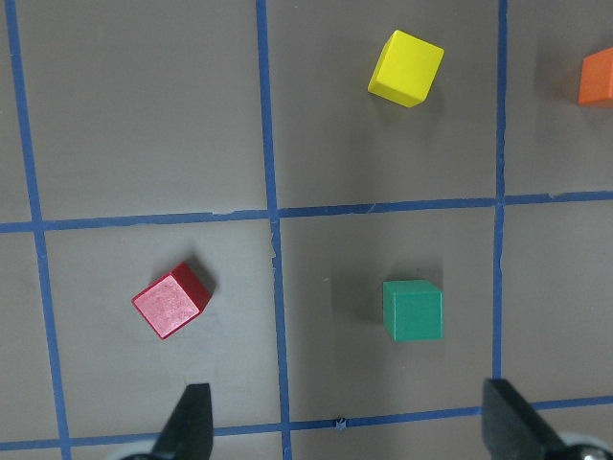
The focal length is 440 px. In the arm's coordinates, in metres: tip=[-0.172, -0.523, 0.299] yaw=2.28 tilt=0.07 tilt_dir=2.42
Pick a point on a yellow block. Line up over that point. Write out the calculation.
Yellow block: at (409, 61)
Where the gripper would land: (302, 255)
Offset right in the picture ≈ 0.100 m
Offset up in the picture ≈ 0.184 m
Picture right, in the arm's axes = (cos(yaw), sin(yaw)) = (cos(2.28), sin(2.28)) = (-0.651, 0.759)
Picture up, in the arm's axes = (-sin(yaw), cos(yaw)) = (-0.759, -0.651)
Move = offset right × picture right + offset up × picture up = 0.100 × (-0.651, 0.759) + 0.184 × (-0.759, -0.651) = (-0.205, -0.044) m
Goal = tip + move = (-0.172, -0.523) + (-0.205, -0.044) = (-0.377, -0.567) m
Distance to move = √((-0.205)² + (-0.044)²) = 0.210 m
Lined up already (within 0.02 m)? 0.210 ≥ 0.02, so no
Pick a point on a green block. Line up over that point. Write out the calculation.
Green block: at (412, 302)
Where the gripper would land: (302, 255)
Offset right in the picture ≈ 0.104 m
Offset up in the picture ≈ -0.042 m
Picture right, in the arm's axes = (cos(yaw), sin(yaw)) = (cos(2.28), sin(2.28)) = (-0.651, 0.759)
Picture up, in the arm's axes = (-sin(yaw), cos(yaw)) = (-0.759, -0.651)
Move = offset right × picture right + offset up × picture up = 0.104 × (-0.651, 0.759) + (-0.042) × (-0.759, -0.651) = (-0.036, 0.106) m
Goal = tip + move = (-0.172, -0.523) + (-0.036, 0.106) = (-0.208, -0.417) m
Distance to move = √((-0.036)² + 0.106²) = 0.112 m
Lined up already (within 0.02 m)? 0.112 ≥ 0.02, so no
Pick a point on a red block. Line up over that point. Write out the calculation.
Red block: at (177, 297)
Where the gripper would land: (302, 255)
Offset right in the picture ≈ -0.121 m
Offset up in the picture ≈ -0.027 m
Picture right, in the arm's axes = (cos(yaw), sin(yaw)) = (cos(2.28), sin(2.28)) = (-0.651, 0.759)
Picture up, in the arm's axes = (-sin(yaw), cos(yaw)) = (-0.759, -0.651)
Move = offset right × picture right + offset up × picture up = -0.121 × (-0.651, 0.759) + (-0.027) × (-0.759, -0.651) = (0.099, -0.074) m
Goal = tip + move = (-0.172, -0.523) + (0.099, -0.074) = (-0.073, -0.597) m
Distance to move = √(0.099² + (-0.074)²) = 0.124 m
Lined up already (within 0.02 m)? 0.124 ≥ 0.02, so no
